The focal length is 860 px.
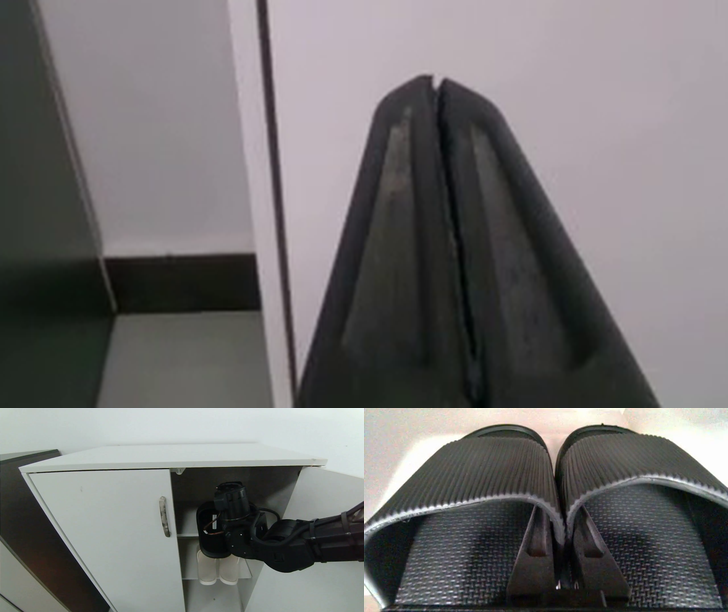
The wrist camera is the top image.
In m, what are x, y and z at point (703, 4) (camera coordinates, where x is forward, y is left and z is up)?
(0.279, -0.113, 0.067)

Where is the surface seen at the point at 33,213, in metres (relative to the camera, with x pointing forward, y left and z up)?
(0.548, 0.212, -0.006)

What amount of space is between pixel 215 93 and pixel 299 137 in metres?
0.313

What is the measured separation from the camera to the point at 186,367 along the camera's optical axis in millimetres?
719

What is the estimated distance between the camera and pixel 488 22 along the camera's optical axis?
0.917 ft

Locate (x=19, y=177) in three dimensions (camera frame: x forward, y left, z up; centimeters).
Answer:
(52.7, 21.3, 1.7)

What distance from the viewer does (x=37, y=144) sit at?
558 millimetres

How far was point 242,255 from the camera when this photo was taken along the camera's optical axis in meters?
0.721

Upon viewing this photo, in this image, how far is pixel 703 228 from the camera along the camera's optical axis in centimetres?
35.5

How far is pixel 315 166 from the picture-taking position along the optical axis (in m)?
0.319

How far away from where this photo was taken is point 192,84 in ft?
1.970

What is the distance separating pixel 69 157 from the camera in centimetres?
62.8

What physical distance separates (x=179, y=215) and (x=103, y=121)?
107 mm

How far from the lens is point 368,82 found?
293 millimetres

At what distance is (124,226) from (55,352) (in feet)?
0.427
